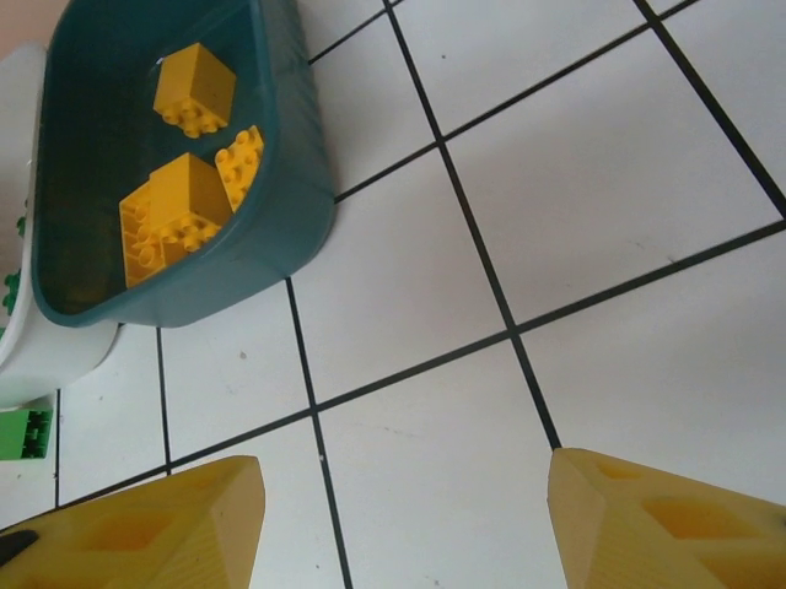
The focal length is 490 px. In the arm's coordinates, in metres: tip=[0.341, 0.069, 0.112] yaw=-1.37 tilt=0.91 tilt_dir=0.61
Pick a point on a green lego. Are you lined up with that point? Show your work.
Green lego: pixel (26, 428)
Where the gripper would land if lowered vertically: (530, 473)
Gap right in the picture ~ -0.311 m
Gap up in the picture ~ 0.032 m
Picture right, in the arm's axes = (cos(yaw), sin(yaw)) = (cos(-1.37), sin(-1.37)) = (0.199, -0.980)
Picture up, in the arm's axes = (-sin(yaw), cos(yaw)) = (0.980, 0.199)
Move = gap right * picture right + gap up * picture up = -0.311 * (0.199, -0.980) + 0.032 * (0.980, 0.199) = (-0.031, 0.311) m
New position = tip + move = (0.341, 0.069) + (-0.031, 0.311) = (0.310, 0.380) m
Length of the move = sqrt((-0.031)**2 + 0.311**2) = 0.313 m
Lined up (within 0.02 m)? 0.313 >= 0.02, so no
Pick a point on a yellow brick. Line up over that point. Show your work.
Yellow brick: pixel (194, 91)
Where the gripper would land if lowered vertically: (530, 473)
Gap right in the picture ~ -0.162 m
Gap up in the picture ~ 0.216 m
Picture right, in the arm's axes = (cos(yaw), sin(yaw)) = (cos(-1.37), sin(-1.37)) = (0.199, -0.980)
Picture up, in the arm's axes = (-sin(yaw), cos(yaw)) = (0.980, 0.199)
Move = gap right * picture right + gap up * picture up = -0.162 * (0.199, -0.980) + 0.216 * (0.980, 0.199) = (0.179, 0.202) m
New position = tip + move = (0.341, 0.069) + (0.179, 0.202) = (0.520, 0.271) m
Length of the move = sqrt(0.179**2 + 0.202**2) = 0.270 m
Lined up to begin with (within 0.02 m)? 0.270 >= 0.02, so no
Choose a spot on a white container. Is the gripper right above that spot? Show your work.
White container: pixel (44, 356)
Where the gripper would land if lowered vertically: (530, 473)
Gap right in the picture ~ -0.254 m
Gap up in the picture ~ 0.067 m
Picture right, in the arm's axes = (cos(yaw), sin(yaw)) = (cos(-1.37), sin(-1.37)) = (0.199, -0.980)
Picture up, in the arm's axes = (-sin(yaw), cos(yaw)) = (0.980, 0.199)
Move = gap right * picture right + gap up * picture up = -0.254 * (0.199, -0.980) + 0.067 * (0.980, 0.199) = (0.015, 0.262) m
New position = tip + move = (0.341, 0.069) + (0.015, 0.262) = (0.356, 0.331) m
Length of the move = sqrt(0.015**2 + 0.262**2) = 0.262 m
Lined up (within 0.02 m)? 0.262 >= 0.02, so no
